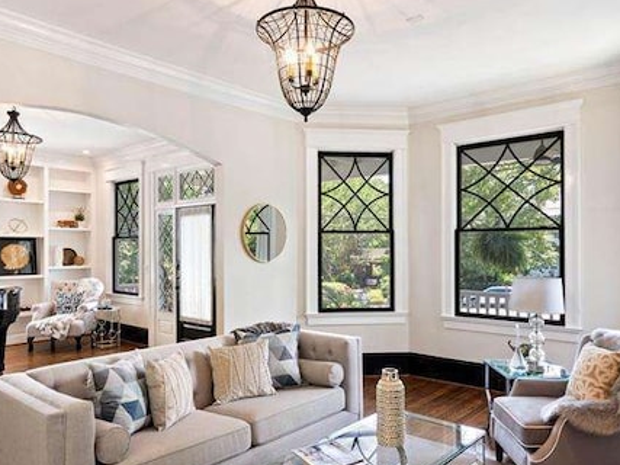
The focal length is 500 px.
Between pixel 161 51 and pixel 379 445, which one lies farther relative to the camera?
pixel 161 51

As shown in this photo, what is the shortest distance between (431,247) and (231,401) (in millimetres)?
2977

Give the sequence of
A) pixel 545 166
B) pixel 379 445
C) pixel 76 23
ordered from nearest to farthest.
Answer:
pixel 379 445, pixel 76 23, pixel 545 166

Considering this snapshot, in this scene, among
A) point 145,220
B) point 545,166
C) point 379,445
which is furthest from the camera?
point 145,220

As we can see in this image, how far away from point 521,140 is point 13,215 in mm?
7052

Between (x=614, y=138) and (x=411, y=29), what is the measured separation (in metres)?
2.11

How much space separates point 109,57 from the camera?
3855 millimetres

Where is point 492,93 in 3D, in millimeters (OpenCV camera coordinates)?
(1809, -1367, 4895)

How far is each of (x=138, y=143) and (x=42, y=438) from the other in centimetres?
575

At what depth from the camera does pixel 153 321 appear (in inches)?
287

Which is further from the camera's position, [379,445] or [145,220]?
[145,220]

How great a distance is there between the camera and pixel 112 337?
7.58 meters

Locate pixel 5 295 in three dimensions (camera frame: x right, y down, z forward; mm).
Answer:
(-3211, 668, 5398)

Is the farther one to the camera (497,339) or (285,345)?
(497,339)

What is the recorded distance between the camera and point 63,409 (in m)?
2.14

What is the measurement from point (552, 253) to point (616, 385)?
2.26 metres

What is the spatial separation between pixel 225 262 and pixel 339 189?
1607mm

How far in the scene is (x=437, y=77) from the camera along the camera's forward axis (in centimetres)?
452

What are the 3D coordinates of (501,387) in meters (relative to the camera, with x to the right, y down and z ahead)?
(1.90, 1.53, 4.89)

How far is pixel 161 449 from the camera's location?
247 centimetres

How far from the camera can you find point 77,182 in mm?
8303

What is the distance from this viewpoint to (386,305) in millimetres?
5574

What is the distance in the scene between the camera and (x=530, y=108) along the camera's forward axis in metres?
4.72
